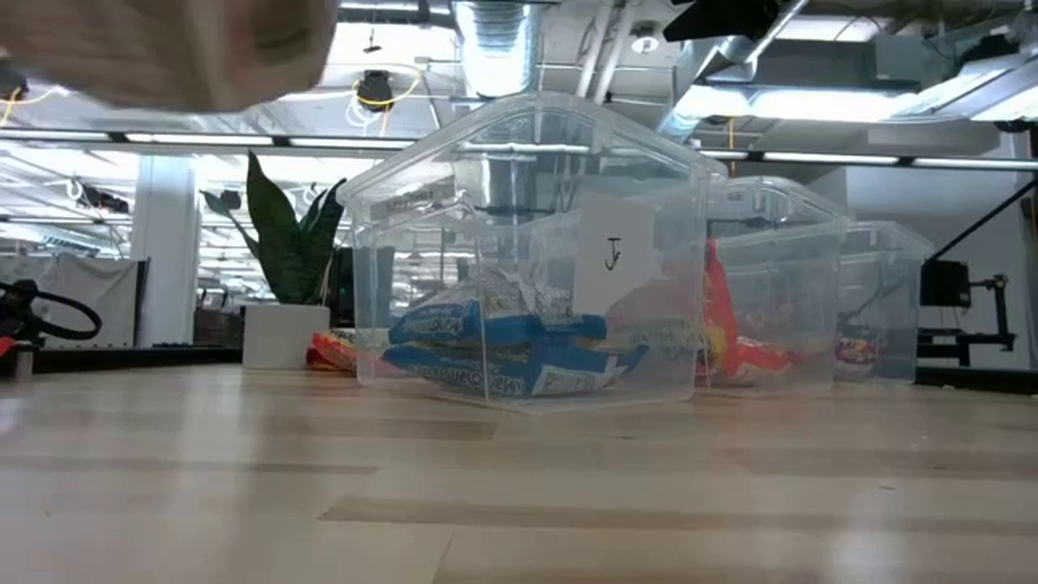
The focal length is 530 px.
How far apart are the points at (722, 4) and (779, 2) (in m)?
0.05
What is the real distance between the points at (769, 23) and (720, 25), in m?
0.05
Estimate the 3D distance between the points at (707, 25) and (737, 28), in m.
0.03
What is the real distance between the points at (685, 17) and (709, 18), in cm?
2.0
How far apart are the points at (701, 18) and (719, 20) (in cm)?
1.5
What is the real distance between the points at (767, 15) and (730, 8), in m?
0.04
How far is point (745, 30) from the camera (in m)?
0.45
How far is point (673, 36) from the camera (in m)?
0.44
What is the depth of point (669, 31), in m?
0.44
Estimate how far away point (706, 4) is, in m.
0.44
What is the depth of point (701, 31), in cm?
43.8
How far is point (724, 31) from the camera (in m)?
0.45
